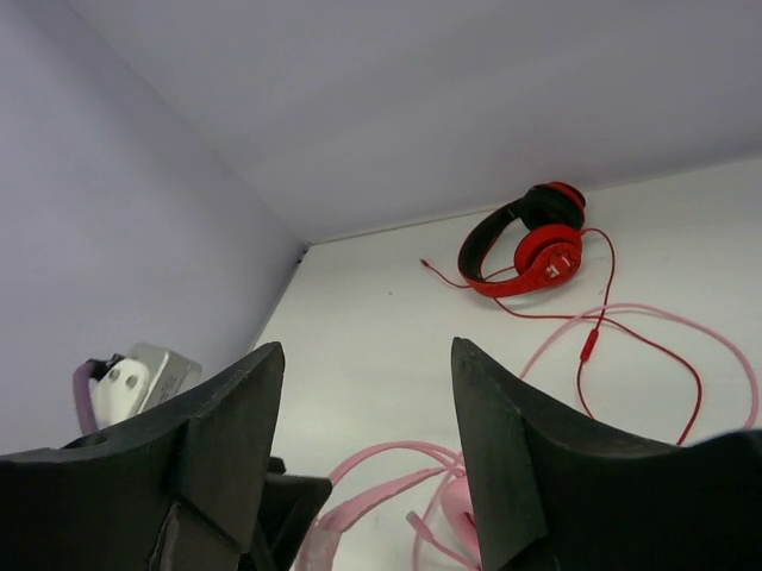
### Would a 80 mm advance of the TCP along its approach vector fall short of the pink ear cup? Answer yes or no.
no

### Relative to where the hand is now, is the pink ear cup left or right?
right

